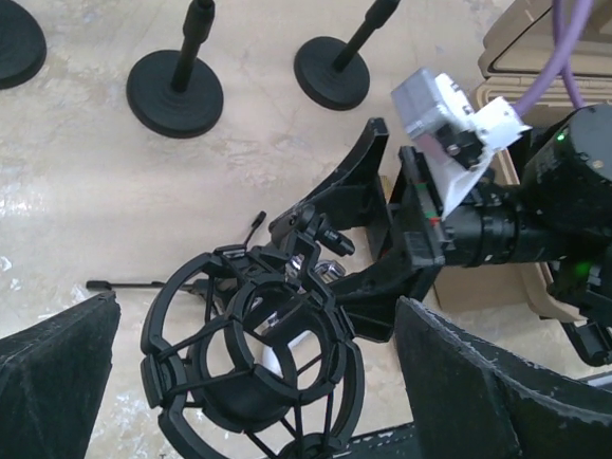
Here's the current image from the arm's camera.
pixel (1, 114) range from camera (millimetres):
434
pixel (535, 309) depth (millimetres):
442
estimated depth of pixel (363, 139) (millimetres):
319
